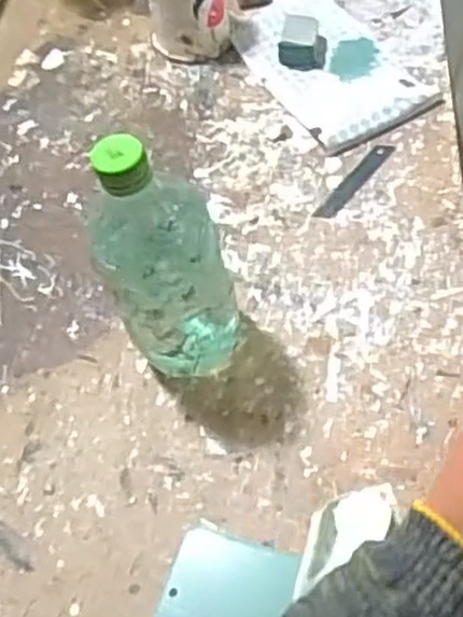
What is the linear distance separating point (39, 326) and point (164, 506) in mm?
191

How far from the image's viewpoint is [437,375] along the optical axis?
55.4 cm

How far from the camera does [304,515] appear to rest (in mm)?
519

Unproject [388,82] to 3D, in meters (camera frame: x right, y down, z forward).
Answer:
(0.152, -0.220, 0.718)

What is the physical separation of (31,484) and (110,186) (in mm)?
239

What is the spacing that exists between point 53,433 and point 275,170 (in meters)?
0.29

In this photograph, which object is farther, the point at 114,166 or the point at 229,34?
the point at 229,34

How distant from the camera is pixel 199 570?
1.624 feet

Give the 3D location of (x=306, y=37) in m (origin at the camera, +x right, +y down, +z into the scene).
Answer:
(0.078, -0.279, 0.771)

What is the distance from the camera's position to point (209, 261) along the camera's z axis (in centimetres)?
48.7

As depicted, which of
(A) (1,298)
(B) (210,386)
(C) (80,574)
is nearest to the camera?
(C) (80,574)

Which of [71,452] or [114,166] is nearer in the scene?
[114,166]

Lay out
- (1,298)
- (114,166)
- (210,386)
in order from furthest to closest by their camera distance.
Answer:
(1,298), (210,386), (114,166)

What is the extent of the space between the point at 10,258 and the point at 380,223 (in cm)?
32.0

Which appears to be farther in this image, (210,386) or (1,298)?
(1,298)

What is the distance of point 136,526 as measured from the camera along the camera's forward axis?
53.9cm

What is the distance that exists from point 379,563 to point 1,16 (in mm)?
745

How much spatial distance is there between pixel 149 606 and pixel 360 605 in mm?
159

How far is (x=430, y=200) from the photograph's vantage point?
64.0 centimetres

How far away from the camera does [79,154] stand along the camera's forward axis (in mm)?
747

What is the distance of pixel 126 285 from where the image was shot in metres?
0.49

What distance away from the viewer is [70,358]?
0.62 metres

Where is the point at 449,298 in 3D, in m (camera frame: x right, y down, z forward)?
(0.173, -0.008, 0.584)
